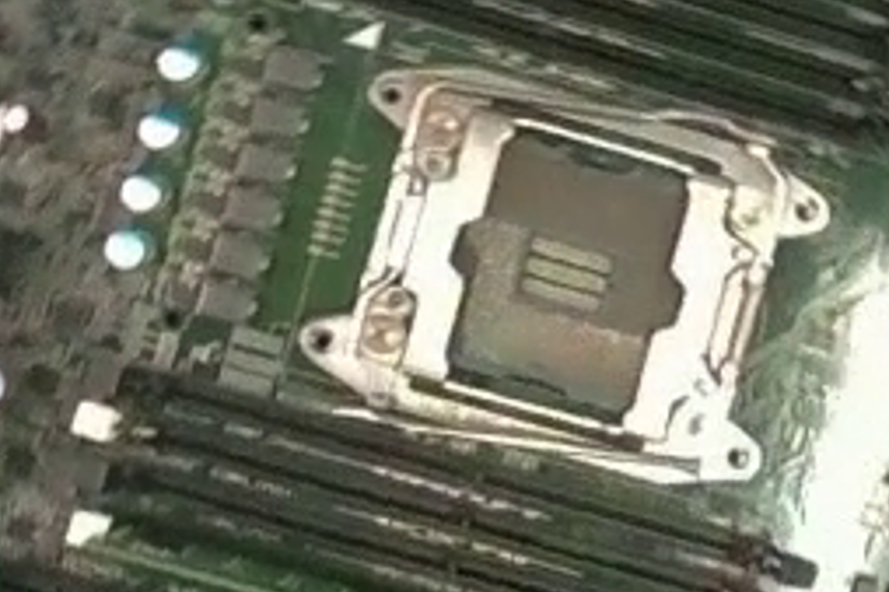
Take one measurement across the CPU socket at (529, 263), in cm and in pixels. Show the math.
True span ≈ 8.4 cm
Opposite edges: (380, 221), (751, 326)
Span in pixels = √((751 - 380)² + (326 - 221)²) = 386 px
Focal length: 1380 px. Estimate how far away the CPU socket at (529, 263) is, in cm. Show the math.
Distance = focal length × true span / span in pixels = 1380 × 8.4 / 386 = 30.0 cm
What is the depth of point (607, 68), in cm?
30.5
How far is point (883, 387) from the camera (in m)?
0.307
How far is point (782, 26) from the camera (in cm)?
30.5
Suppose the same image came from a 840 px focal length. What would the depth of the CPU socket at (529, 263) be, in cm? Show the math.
Distance = focal length × true span / span in pixels = 840 × 8.4 / 386 = 18.3 cm
